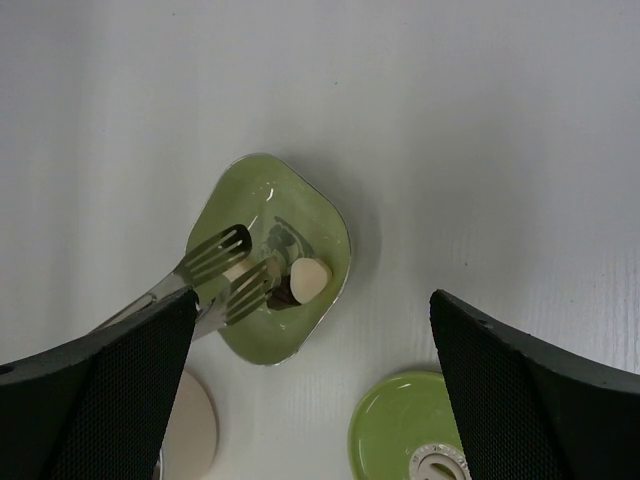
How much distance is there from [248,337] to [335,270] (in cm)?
9.2

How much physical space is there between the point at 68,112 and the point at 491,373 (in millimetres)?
605

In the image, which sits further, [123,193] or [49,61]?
[49,61]

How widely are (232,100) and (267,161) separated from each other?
0.332 ft

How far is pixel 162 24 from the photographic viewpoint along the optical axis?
1.390 feet

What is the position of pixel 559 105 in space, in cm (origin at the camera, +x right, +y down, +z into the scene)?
(14.3, -8.3, 23.2)

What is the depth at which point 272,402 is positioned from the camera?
1.090ft

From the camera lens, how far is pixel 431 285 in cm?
26.7

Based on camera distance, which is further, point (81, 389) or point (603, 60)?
point (603, 60)

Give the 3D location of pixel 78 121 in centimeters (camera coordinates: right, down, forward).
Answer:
(-31.5, -15.9, 50.5)

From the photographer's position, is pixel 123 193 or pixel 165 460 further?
pixel 123 193

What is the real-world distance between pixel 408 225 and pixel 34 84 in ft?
1.996

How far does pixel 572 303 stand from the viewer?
8.86 inches

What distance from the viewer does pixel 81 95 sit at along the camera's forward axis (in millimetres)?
503

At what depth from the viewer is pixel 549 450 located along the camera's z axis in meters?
0.073

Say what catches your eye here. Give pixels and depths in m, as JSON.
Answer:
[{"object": "pale green dish", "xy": [301, 195], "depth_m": 0.309}]

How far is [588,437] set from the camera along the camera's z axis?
6.3 centimetres

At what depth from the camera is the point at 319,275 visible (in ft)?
0.952
